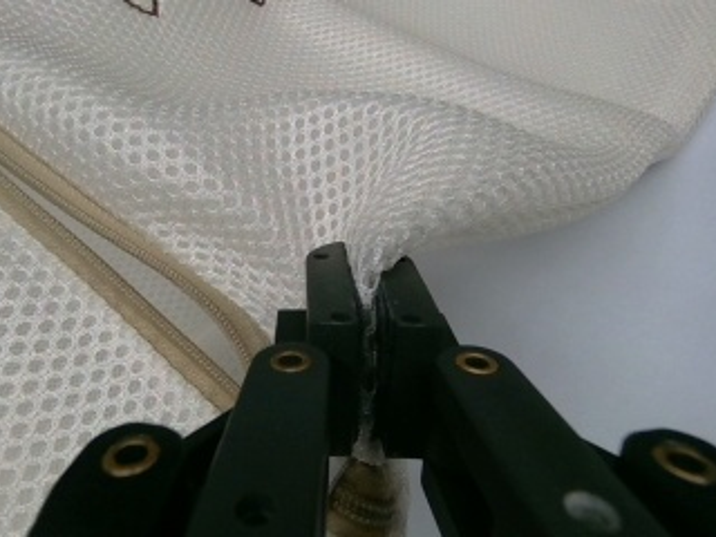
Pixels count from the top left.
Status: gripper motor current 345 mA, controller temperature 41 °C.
Prompt: Between the point at [66, 206] and the surface at [191, 139], how far is it, in m?
Response: 0.047m

Prompt: i need the depth for the surface at [83, 289]
In m, please.
Response: 0.131m

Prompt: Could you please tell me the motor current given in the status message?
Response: 345 mA

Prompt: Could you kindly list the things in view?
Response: A black gripper with brass-coloured rings at its joints, a white mesh item with beige zipper-like trim, and a plain pale surface are in view.

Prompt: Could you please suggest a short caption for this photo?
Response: Gripper pinching white mesh fabric

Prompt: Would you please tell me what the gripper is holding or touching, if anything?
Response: It is pinching a fold of white mesh fabric between its jaws.

